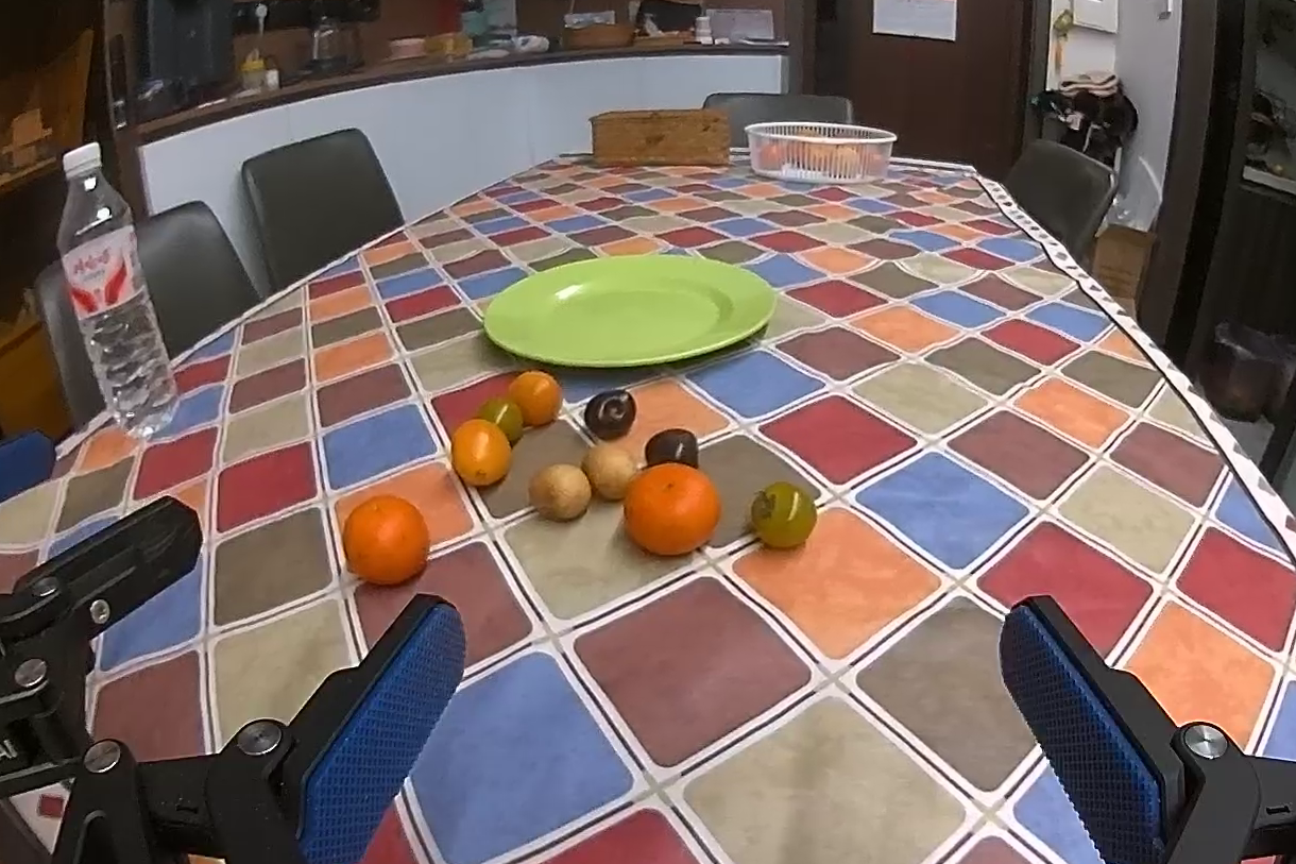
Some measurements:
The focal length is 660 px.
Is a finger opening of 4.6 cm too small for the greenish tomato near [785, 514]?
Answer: No
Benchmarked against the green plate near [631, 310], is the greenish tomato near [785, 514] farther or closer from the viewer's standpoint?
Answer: Closer
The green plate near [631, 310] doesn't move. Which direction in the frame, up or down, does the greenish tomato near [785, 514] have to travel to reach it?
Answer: Up
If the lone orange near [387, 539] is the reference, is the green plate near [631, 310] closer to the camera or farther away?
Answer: Farther
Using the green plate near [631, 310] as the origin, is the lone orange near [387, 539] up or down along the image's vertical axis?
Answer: Down
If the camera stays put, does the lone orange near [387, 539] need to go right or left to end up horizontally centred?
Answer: Right
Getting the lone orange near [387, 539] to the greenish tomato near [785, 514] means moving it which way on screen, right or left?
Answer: Right
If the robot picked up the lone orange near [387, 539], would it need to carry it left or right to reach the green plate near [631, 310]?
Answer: Right
